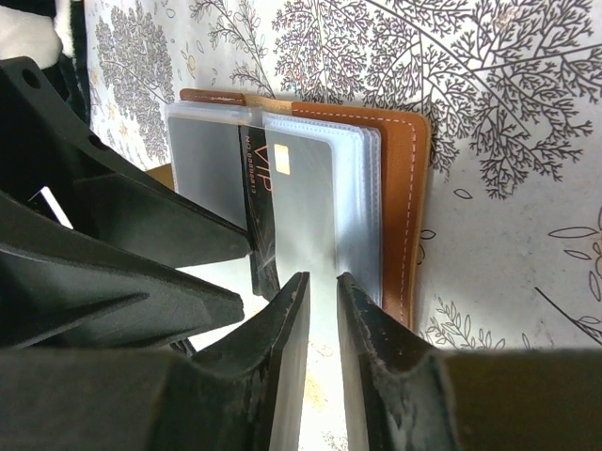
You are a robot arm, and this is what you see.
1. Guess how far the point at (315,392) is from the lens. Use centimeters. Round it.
21
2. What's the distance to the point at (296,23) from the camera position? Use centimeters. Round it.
15
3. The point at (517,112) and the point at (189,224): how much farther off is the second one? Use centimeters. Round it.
9
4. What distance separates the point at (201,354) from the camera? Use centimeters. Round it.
8
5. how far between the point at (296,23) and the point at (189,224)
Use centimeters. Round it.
9
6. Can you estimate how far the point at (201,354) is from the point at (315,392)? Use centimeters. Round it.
15
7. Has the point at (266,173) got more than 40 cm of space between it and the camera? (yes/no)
no
